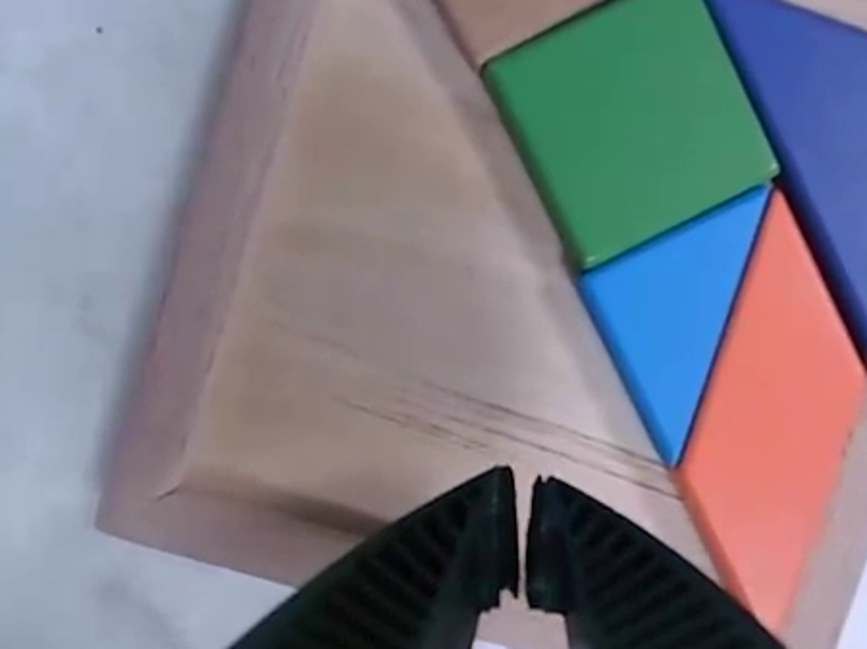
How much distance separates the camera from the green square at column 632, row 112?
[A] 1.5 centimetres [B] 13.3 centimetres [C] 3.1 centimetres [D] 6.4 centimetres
B
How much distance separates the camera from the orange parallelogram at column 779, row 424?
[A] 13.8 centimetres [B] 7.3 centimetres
A
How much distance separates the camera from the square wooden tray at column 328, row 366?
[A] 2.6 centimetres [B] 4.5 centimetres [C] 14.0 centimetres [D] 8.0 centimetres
C
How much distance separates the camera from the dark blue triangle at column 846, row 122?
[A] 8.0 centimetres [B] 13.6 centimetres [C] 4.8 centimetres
B
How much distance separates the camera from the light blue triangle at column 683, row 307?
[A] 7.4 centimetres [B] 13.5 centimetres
B
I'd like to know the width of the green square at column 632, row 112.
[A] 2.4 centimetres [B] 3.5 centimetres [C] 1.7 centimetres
B
